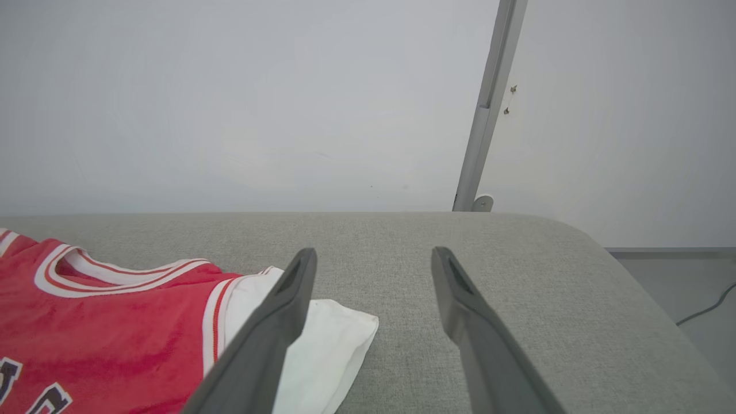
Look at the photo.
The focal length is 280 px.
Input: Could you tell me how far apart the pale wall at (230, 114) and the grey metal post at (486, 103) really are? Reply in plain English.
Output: Just about 42.7 centimetres.
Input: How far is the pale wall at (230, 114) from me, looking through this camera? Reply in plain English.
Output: The camera is 43.4 centimetres from the pale wall at (230, 114).
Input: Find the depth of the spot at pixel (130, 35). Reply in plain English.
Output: Maybe 36.6 centimetres.
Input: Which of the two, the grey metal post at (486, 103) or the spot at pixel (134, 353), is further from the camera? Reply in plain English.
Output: Farther: the grey metal post at (486, 103)
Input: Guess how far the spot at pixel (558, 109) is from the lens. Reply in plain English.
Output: Looks like 51.1 centimetres.
